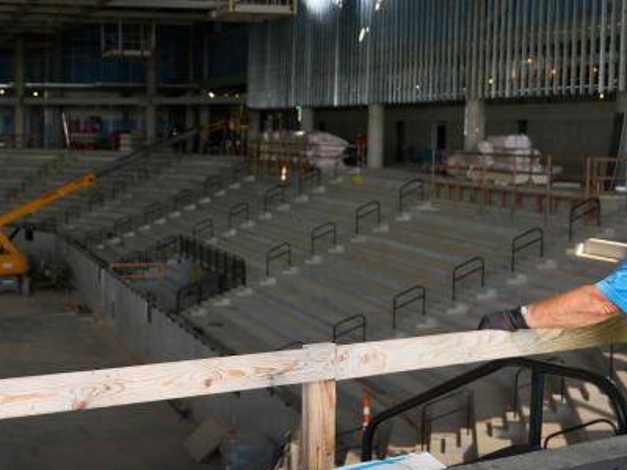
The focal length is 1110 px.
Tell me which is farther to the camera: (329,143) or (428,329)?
(329,143)

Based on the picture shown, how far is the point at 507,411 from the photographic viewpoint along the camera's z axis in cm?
1397

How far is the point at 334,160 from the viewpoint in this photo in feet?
112

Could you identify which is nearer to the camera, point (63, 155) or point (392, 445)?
point (392, 445)

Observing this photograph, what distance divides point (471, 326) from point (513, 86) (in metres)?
11.8

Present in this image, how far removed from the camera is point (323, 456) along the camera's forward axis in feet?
13.9

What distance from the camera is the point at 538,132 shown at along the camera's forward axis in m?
34.9

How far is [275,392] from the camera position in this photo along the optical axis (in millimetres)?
16269

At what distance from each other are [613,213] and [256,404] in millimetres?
7781

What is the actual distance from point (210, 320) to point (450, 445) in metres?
11.0

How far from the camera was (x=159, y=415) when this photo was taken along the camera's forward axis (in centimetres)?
1857

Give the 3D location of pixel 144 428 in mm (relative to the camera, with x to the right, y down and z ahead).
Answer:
(-2698, 3100, 17591)

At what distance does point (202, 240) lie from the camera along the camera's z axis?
32089 mm

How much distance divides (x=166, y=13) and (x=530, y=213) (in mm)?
28674

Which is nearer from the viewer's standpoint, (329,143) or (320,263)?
(320,263)

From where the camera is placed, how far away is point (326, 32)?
129 ft

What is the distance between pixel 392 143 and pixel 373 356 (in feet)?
138

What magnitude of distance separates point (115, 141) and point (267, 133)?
21.2m

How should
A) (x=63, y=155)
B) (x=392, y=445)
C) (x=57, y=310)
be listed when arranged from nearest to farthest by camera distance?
(x=392, y=445), (x=57, y=310), (x=63, y=155)

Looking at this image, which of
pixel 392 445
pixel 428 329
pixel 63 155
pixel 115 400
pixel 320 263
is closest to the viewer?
pixel 115 400

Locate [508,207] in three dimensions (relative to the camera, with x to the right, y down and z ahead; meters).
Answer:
(3.94, -0.56, 23.17)

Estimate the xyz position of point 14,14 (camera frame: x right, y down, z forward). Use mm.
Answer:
(-12511, -9249, 45625)

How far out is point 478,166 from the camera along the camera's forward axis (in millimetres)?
25153
